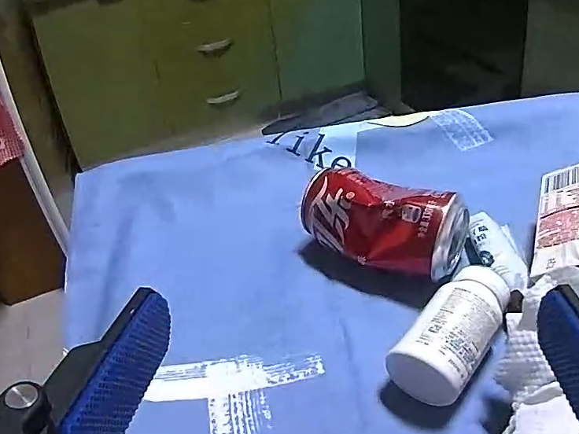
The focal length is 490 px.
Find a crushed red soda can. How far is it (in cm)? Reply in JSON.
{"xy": [375, 223], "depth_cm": 32.6}
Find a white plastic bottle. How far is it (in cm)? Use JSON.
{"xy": [437, 358], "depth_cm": 23.9}
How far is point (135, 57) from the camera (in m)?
1.594
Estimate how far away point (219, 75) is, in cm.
178.9
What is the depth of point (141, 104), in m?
1.686
